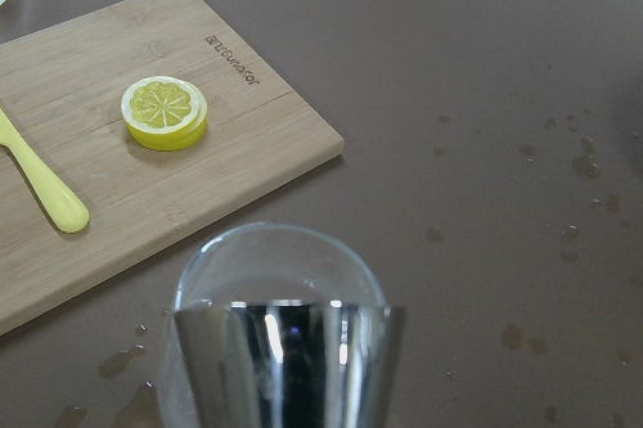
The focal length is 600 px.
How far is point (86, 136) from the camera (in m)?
0.444
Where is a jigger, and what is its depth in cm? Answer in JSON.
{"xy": [289, 375], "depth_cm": 10.9}
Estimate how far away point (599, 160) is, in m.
0.476
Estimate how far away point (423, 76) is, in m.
0.524
